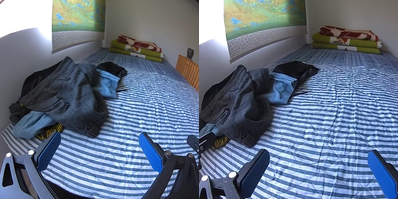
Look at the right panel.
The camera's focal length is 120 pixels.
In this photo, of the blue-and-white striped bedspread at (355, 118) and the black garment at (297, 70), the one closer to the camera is the blue-and-white striped bedspread.
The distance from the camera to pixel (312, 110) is 43.6 centimeters.
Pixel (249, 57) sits 91.5 centimeters from the camera.
